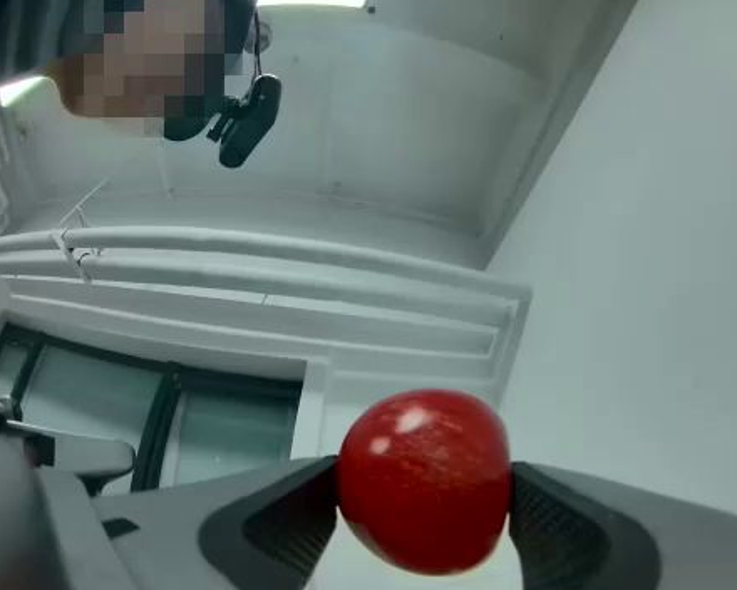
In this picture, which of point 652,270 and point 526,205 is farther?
point 526,205

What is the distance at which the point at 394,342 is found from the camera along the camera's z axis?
1.350m

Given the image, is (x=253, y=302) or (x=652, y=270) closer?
(x=652, y=270)

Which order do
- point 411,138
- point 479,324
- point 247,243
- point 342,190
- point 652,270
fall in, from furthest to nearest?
point 342,190 > point 411,138 > point 479,324 > point 247,243 > point 652,270

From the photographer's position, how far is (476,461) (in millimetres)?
66

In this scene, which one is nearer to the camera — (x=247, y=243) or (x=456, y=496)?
(x=456, y=496)

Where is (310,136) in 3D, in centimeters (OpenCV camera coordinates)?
(-44.5, -113.6, 174.9)

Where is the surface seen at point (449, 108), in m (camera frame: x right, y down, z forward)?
(0.470, -1.259, 1.464)

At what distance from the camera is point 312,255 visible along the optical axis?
3.335ft

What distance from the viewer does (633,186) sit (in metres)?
0.508

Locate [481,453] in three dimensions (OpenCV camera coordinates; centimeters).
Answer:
(3.6, 5.3, 6.8)

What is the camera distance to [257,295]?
50.51 inches

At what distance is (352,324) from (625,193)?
1288 millimetres

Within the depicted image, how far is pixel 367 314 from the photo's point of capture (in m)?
1.297

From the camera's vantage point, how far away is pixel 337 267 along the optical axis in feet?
3.658

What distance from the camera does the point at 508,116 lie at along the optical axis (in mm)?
1398

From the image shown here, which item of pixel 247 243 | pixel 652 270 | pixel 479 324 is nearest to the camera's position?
pixel 652 270

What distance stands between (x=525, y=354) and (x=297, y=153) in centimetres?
201.8

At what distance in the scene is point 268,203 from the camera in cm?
203.4

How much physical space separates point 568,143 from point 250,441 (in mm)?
2057

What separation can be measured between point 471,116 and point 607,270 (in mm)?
1418

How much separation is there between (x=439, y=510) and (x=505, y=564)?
135.7 centimetres

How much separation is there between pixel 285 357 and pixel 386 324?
1.723 feet
